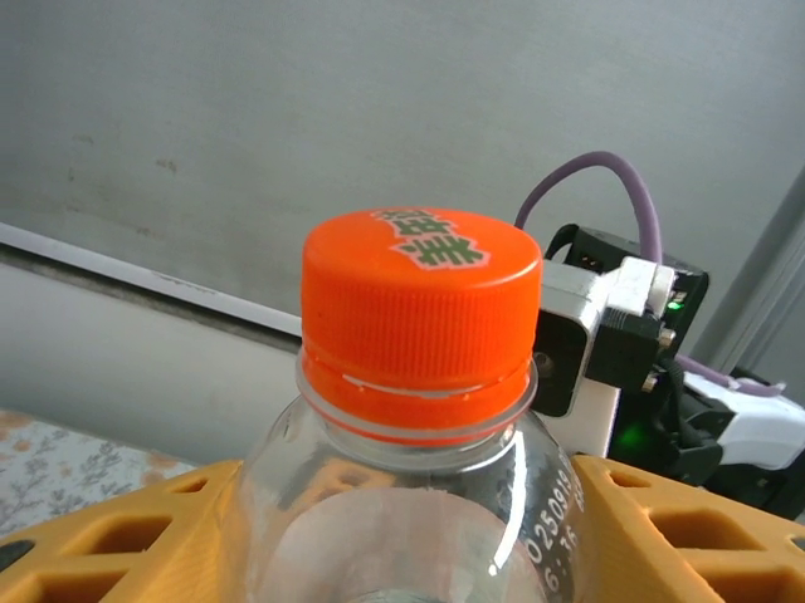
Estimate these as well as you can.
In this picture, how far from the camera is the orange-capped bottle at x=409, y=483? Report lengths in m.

0.067 metres

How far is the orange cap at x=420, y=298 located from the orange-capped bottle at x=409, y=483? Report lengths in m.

0.026 metres

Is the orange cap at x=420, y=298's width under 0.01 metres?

no

